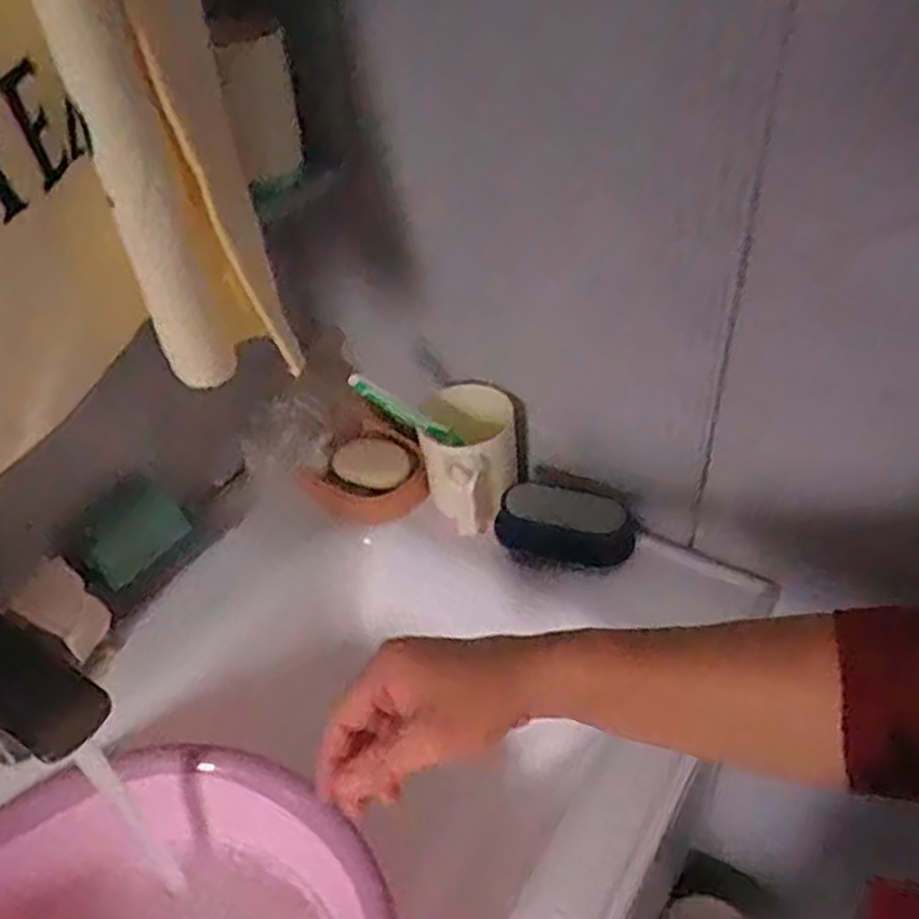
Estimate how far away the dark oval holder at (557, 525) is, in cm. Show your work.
Opposite edges: (496, 514), (635, 538)
Real size ≈ 11.4 cm
Apparent size = √((635 − 496)² + (538 − 514)²) = 141 px
Focal length ≈ 800 px
Depth = focal length × real size / apparent size = 800 × 11.4 / 141 = 64.7 cm
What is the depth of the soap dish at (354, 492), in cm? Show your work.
Opposite edges: (409, 438), (333, 516)
Real size ≈ 9.7 cm
Apparent size = √((409 − 333)² + (516 − 438)²) = 109 px
Depth = focal length × real size / apparent size = 800 × 9.7 / 109 = 71.2 cm
